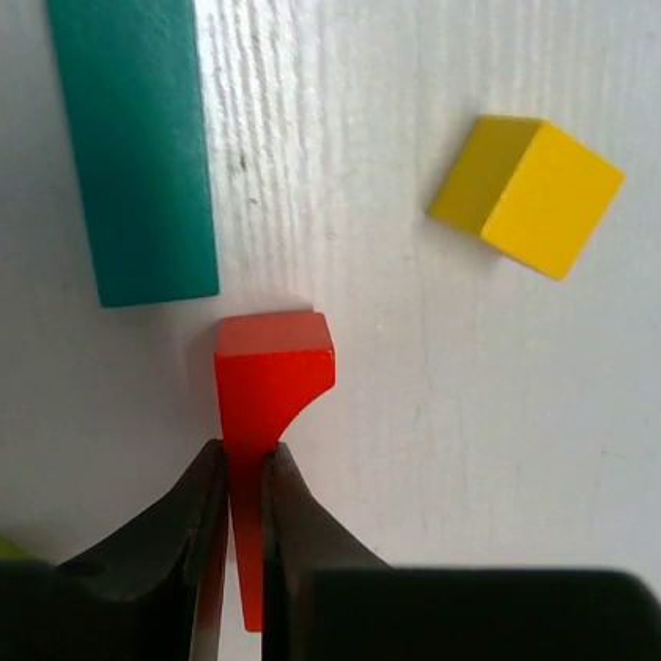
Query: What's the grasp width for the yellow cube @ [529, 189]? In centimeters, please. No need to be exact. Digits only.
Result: 3
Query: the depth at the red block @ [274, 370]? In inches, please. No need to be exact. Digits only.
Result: 5
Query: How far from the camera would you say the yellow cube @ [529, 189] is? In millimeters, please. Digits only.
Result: 124
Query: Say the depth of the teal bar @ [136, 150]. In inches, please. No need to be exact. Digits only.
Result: 5
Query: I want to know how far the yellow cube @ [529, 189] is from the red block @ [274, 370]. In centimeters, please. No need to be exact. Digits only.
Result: 6
